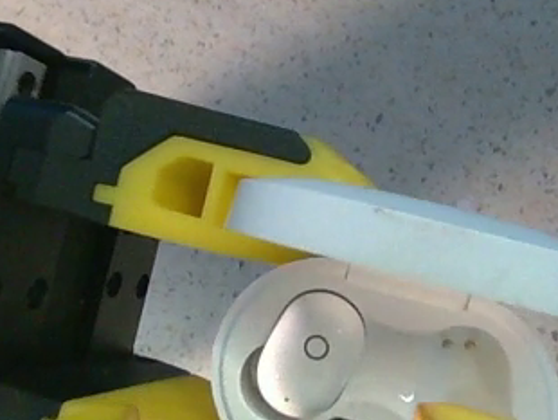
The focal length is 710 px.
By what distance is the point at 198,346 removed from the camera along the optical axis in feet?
1.21

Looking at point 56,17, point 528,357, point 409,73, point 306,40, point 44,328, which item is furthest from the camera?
point 56,17

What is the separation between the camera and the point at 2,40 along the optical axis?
5.35 inches

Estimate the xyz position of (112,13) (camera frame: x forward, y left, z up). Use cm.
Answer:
(45.1, 10.8, 12.8)

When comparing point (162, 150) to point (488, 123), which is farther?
point (488, 123)

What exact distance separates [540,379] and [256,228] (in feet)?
0.18

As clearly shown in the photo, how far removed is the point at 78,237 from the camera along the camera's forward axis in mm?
156

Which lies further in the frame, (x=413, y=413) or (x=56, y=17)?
(x=56, y=17)

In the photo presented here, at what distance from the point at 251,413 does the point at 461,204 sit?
0.25 metres

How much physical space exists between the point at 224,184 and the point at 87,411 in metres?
0.05

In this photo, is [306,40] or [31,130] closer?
[31,130]

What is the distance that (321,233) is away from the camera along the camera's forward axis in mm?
93

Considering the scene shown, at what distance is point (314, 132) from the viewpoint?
0.38 metres

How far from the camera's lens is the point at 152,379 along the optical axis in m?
0.16

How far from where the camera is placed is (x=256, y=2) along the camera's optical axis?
1.368ft

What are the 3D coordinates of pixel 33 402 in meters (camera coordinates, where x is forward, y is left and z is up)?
(0.132, 0.046, -0.036)

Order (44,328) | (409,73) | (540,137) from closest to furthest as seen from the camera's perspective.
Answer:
1. (44,328)
2. (540,137)
3. (409,73)

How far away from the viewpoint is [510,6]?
36.5 centimetres

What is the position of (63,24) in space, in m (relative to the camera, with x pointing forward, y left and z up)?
(0.462, 0.143, 0.124)

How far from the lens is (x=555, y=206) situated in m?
0.33

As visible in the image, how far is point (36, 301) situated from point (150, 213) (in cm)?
4.0

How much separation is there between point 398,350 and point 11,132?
3.16 inches

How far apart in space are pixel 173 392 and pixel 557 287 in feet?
0.28
